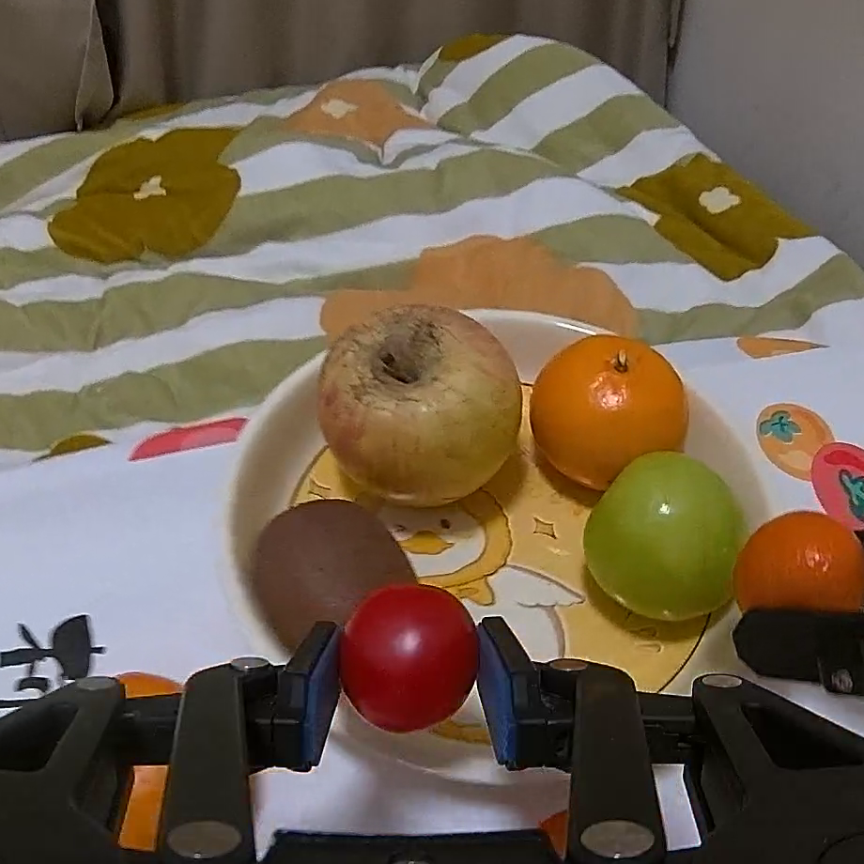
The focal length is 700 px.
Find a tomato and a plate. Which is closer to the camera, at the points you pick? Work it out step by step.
Tomato: at (407, 657), depth ~ 13.5 cm
Plate: at (270, 428), depth ~ 26.1 cm
Depths: 13.5 < 26.1
Answer: tomato
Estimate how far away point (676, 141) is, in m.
0.83
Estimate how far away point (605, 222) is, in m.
0.69
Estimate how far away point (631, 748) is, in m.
0.08
